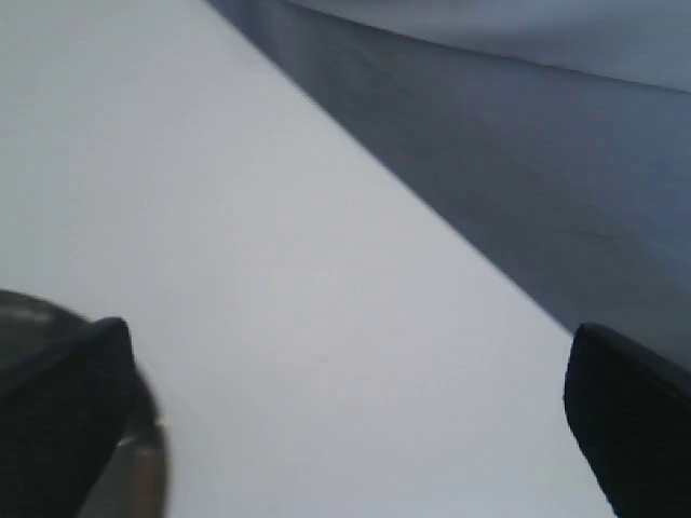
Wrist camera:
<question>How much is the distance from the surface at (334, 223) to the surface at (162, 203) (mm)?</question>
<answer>Approximately 148 mm.</answer>
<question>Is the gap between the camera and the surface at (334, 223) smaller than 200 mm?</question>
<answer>no</answer>
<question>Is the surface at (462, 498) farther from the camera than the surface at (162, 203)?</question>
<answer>no</answer>
